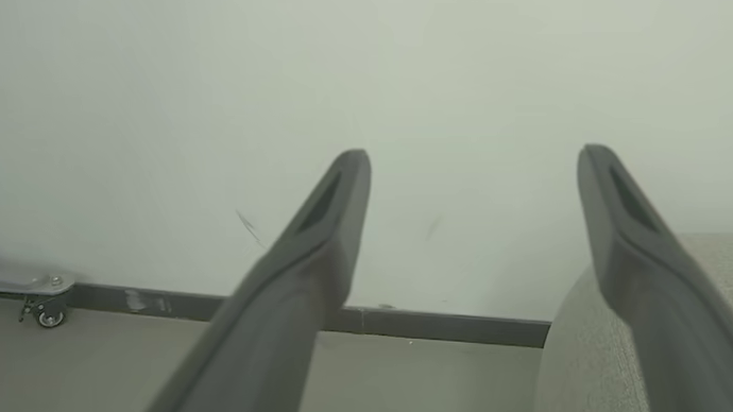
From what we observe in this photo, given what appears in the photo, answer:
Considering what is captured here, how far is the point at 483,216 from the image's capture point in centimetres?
71.5

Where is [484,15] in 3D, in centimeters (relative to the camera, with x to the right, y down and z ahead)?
(13.7, -22.1, 58.5)

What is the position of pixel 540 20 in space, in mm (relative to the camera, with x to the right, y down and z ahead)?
(198, -213, 570)

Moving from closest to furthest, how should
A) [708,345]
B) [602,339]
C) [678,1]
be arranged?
1. [708,345]
2. [602,339]
3. [678,1]

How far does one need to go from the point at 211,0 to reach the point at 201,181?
0.842ft

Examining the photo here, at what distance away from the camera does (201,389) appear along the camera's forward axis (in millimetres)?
70

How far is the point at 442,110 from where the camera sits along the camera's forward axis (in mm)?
658

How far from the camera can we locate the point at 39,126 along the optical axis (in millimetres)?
822

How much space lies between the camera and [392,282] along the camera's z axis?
0.806 metres

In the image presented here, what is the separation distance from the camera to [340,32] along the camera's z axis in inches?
25.43

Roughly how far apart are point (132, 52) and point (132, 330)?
43.8 centimetres

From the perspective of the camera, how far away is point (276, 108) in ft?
2.356

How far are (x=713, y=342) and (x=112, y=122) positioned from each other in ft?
2.759

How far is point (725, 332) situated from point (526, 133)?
61.1cm

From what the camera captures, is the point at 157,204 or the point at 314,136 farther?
the point at 157,204

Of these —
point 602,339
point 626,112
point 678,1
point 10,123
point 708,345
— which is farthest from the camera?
point 10,123

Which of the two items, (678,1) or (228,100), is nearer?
(678,1)

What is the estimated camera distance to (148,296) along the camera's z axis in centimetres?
92.4

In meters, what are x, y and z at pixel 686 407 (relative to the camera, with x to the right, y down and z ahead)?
(0.039, 0.025, 0.060)

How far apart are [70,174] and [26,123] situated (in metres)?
0.092

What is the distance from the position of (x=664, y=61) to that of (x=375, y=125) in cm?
36.1

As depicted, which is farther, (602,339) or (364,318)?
(364,318)

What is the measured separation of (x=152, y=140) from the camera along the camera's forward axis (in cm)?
78.8
